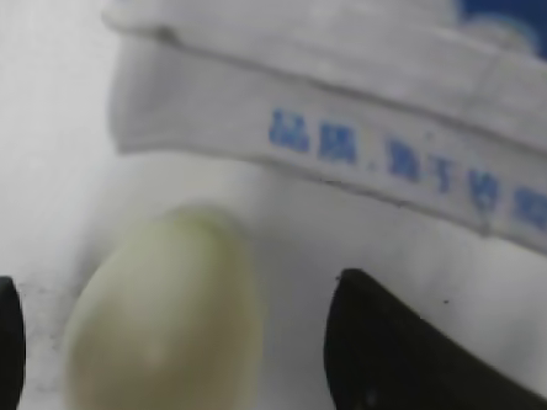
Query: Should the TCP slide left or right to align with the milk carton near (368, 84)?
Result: Right
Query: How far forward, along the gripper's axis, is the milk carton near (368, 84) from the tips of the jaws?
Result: 3.7 cm
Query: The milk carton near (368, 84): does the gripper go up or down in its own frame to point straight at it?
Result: Up
